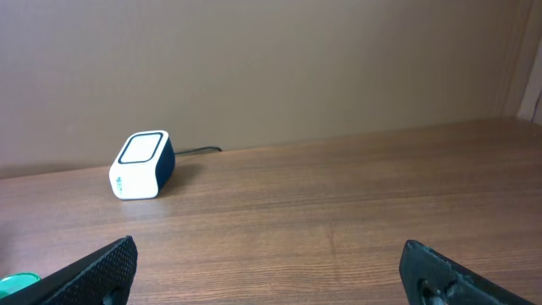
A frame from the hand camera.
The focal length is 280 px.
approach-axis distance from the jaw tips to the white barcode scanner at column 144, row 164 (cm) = 35.5
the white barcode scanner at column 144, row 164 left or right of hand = left
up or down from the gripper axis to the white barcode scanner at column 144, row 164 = down
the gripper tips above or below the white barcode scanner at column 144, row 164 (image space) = below
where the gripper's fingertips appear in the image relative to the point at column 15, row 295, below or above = above
